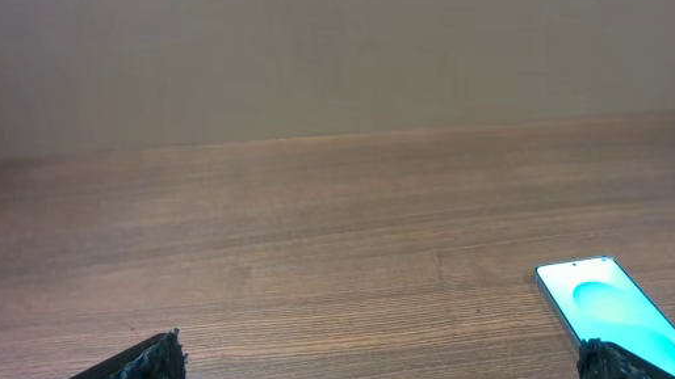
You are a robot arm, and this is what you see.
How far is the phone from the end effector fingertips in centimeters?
26.2 cm
